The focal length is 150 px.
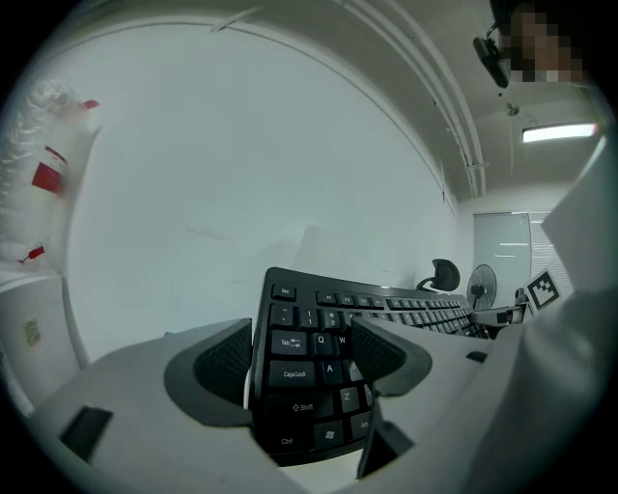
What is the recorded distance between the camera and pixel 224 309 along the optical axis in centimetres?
35.4

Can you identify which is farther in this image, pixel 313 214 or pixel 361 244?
pixel 361 244

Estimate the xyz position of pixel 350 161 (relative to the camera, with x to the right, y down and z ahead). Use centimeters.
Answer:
(18.3, -38.4, 58.8)

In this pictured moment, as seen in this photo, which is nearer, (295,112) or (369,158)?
(295,112)

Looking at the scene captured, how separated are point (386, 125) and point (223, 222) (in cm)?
120.5

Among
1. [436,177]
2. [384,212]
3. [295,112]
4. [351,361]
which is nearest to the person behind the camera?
[351,361]

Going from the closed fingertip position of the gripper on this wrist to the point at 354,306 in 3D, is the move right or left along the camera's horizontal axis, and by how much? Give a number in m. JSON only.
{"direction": "right", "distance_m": 0.033}

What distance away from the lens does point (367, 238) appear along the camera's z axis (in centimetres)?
63.5

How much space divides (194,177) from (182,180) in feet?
0.119

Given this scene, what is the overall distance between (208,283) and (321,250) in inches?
12.25

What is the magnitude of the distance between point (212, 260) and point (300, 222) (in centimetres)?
28.6

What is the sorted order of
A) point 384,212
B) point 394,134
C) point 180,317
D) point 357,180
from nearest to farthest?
point 180,317
point 357,180
point 384,212
point 394,134

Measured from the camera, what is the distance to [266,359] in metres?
0.089

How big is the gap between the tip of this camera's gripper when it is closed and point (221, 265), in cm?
34.6

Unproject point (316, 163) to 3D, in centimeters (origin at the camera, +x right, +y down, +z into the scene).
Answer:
(2.6, -31.3, 50.2)

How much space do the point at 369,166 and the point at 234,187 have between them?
0.641 m

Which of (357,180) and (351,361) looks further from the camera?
(357,180)

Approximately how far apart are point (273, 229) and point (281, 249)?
0.216 feet

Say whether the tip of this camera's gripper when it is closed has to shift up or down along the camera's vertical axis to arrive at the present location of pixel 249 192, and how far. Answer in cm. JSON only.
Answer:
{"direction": "up", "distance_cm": 21.1}

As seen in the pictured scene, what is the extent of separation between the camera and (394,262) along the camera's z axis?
75.7 centimetres

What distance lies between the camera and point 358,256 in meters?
0.607

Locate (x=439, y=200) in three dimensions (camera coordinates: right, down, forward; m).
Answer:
(1.553, -0.557, 1.350)

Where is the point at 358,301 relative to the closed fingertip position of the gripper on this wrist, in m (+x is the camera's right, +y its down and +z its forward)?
(0.038, -0.002, 0.017)

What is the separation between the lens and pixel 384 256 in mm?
708

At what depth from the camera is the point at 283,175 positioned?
0.441 meters

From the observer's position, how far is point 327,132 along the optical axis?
53.1 centimetres

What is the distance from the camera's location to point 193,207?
319 millimetres
